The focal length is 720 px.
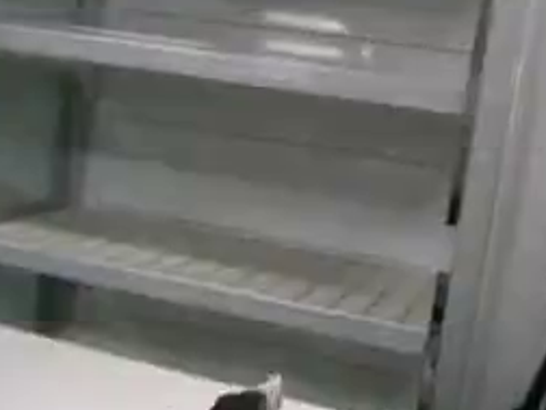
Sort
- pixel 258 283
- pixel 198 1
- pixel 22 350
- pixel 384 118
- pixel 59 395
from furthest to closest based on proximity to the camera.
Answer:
1. pixel 198 1
2. pixel 384 118
3. pixel 258 283
4. pixel 22 350
5. pixel 59 395

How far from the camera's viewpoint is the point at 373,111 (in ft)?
4.666

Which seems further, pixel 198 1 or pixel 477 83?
pixel 198 1

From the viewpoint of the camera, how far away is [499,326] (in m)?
1.508

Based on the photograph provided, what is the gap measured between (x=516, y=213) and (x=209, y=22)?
0.768 meters

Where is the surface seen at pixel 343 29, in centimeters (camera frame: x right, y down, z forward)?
(14.7, -35.4, 147.5)

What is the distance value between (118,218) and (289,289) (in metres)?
0.540

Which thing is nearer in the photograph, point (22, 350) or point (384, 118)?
point (22, 350)

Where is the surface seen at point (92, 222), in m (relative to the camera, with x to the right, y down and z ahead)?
(-0.358, 0.038, 1.562)

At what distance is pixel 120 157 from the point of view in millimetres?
1664

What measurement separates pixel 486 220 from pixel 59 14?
0.970 meters

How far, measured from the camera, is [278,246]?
1.495 m

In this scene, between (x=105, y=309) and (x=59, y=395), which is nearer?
(x=59, y=395)

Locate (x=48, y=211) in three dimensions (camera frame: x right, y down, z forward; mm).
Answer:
(-458, 17, 1625)

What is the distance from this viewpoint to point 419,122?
1386mm

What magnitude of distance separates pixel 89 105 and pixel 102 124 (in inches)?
2.00

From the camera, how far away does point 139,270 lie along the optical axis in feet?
4.114

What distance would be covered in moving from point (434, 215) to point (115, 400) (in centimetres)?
88.6

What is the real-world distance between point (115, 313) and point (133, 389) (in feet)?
3.437

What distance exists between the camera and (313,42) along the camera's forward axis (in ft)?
4.934

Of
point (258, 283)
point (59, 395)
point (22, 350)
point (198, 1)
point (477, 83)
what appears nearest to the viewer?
point (59, 395)

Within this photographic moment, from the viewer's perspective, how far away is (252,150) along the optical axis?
1.533 metres

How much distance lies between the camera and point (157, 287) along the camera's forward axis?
1.211 m
